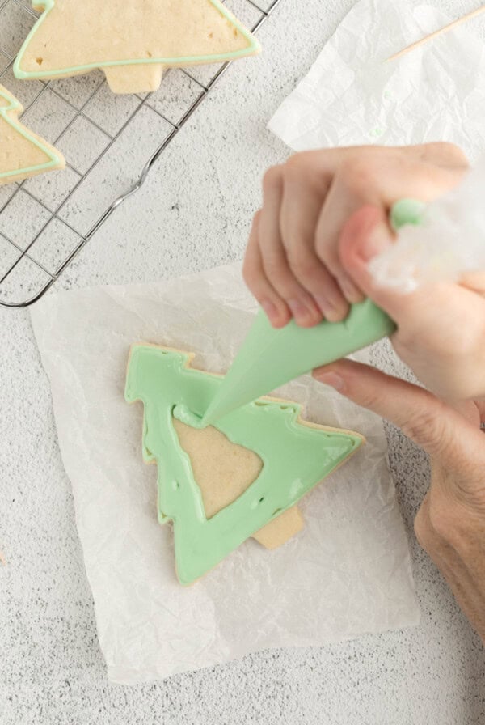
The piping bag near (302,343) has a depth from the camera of 13 inches.
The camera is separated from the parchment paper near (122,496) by 17 inches.
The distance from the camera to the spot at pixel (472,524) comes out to 16 inches.
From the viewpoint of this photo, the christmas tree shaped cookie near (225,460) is 17 inches away.
